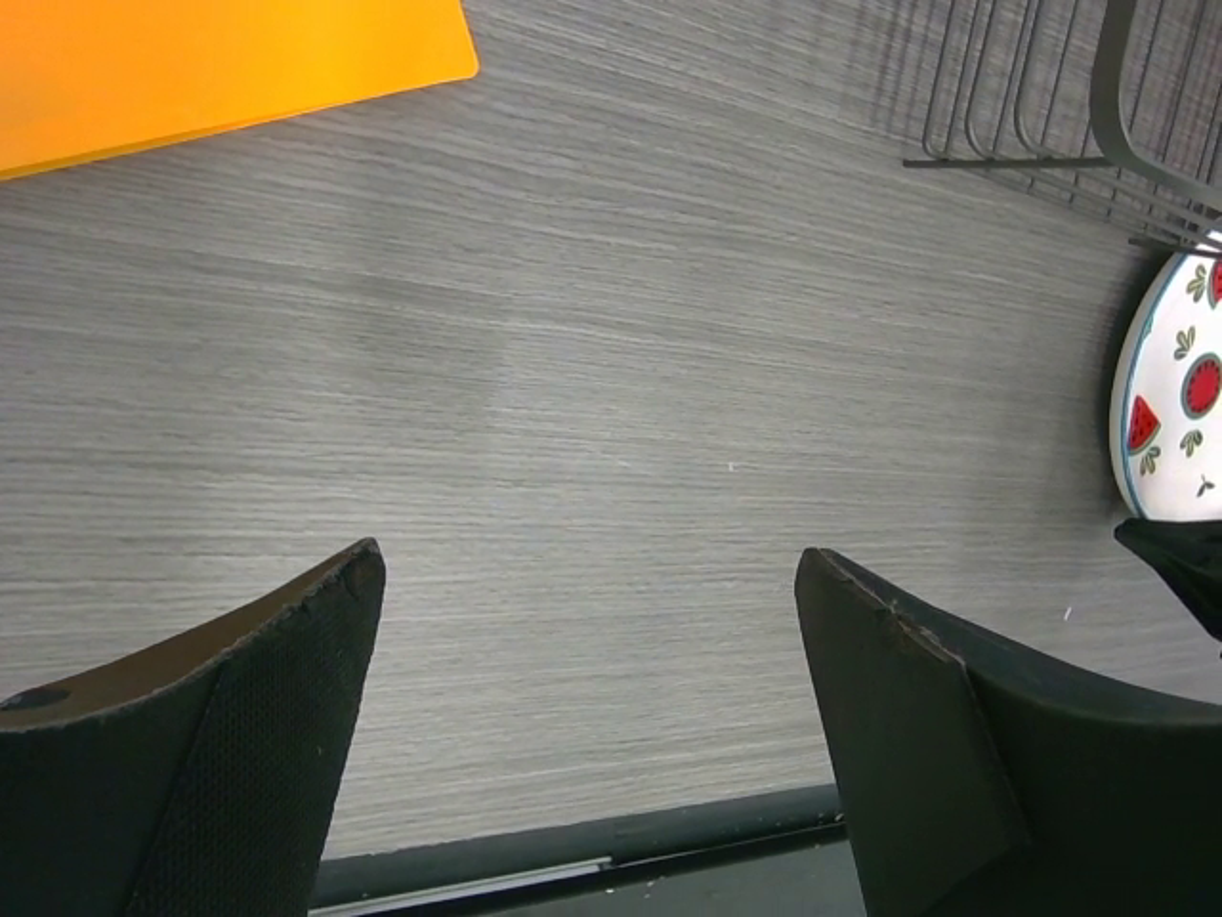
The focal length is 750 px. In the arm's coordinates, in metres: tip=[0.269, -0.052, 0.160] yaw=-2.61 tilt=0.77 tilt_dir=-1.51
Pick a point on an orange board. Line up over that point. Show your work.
Orange board: at (104, 77)
Going straight down, the gripper lands at: (439, 437)
Error right in the picture: about -0.093 m
Error up in the picture: about 0.113 m
Picture right, in the arm's axes = (cos(yaw), sin(yaw)) = (cos(-2.61), sin(-2.61)) = (-0.862, -0.507)
Picture up, in the arm's axes = (-sin(yaw), cos(yaw)) = (0.507, -0.862)
Move = error right * picture right + error up * picture up = -0.093 * (-0.862, -0.507) + 0.113 * (0.507, -0.862) = (0.137, -0.050) m
Goal = tip + move = (0.269, -0.052) + (0.137, -0.050) = (0.406, -0.102) m
Distance to move = sqrt(0.137^2 + (-0.050)^2) = 0.146 m
Already lined up (within 0.02 m)? 0.146 >= 0.02, so no
